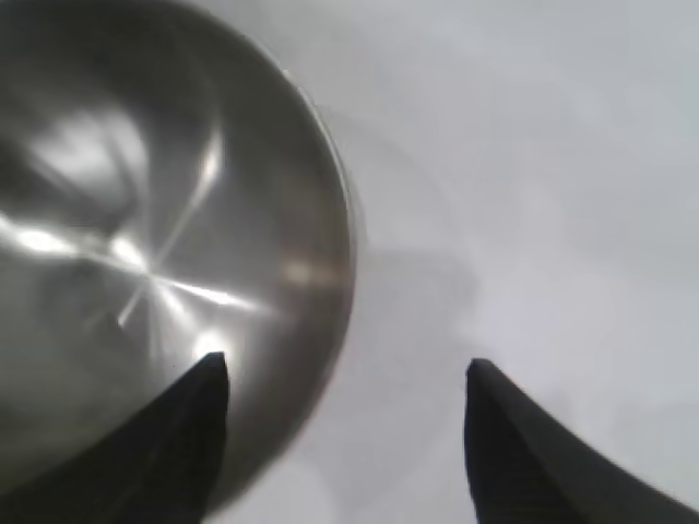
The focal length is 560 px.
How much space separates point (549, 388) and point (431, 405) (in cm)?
5.8

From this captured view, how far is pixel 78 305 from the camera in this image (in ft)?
0.97

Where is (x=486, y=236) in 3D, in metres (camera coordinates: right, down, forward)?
(0.069, -0.007, 0.291)

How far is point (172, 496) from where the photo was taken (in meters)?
0.09

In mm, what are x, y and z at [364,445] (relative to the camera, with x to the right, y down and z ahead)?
(6, 98, 279)

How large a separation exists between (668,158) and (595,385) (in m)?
0.12

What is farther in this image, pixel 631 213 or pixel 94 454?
pixel 631 213

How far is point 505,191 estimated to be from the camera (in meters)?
0.29

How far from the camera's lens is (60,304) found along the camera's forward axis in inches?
11.54

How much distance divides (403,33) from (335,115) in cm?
5.8

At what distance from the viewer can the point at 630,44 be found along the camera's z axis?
0.983 feet

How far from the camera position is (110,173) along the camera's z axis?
29.7 centimetres

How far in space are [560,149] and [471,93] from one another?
5.5 centimetres

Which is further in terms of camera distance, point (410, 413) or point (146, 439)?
point (410, 413)

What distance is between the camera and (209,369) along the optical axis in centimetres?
11.1

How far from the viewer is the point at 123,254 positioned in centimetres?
29.9

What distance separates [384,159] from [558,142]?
9.1 cm

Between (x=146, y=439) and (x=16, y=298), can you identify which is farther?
(x=16, y=298)

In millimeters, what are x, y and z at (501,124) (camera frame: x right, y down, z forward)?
(79, -66, 298)

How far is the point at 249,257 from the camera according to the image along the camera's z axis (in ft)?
0.95

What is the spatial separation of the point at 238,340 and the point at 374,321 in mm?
70
